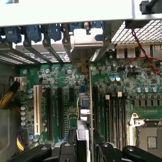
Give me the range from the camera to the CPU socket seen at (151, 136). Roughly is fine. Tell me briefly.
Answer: Looks like 24 cm.
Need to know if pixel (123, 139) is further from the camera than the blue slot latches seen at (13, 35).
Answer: yes
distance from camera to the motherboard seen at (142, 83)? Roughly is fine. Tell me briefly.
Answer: 25 cm from the camera.
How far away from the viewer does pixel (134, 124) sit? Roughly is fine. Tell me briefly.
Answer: 24 cm, roughly.
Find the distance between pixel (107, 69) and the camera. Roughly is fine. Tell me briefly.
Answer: 25 cm, roughly.
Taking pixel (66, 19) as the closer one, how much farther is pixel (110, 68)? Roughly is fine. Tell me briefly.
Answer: By about 15 cm.
